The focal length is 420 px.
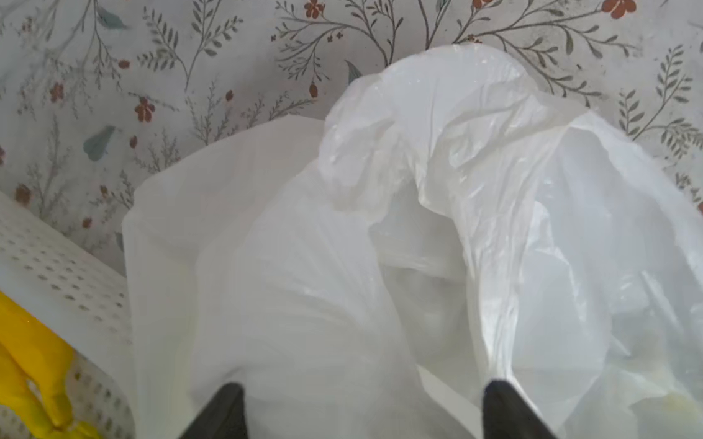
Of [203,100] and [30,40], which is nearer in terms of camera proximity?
[203,100]

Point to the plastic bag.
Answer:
(389, 219)

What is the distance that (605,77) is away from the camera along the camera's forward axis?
21.4 centimetres

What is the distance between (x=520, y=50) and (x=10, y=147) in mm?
390

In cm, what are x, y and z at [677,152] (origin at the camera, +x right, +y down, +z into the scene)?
(17.4, -3.4, 20.8)

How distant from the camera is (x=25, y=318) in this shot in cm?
28.4

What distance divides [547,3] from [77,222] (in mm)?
357

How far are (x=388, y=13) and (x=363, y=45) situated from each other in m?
0.024

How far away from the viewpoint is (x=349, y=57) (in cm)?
25.6

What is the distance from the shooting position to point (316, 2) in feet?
0.847

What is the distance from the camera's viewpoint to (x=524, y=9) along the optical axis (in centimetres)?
22.2

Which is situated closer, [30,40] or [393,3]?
[393,3]

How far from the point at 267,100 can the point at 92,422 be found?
0.260m

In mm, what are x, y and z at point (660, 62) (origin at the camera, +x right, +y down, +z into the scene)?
(165, -78, 205)

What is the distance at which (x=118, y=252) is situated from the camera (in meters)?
0.323

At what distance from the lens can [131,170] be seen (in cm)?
31.3

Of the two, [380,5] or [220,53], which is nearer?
[380,5]

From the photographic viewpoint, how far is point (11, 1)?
1.094 feet
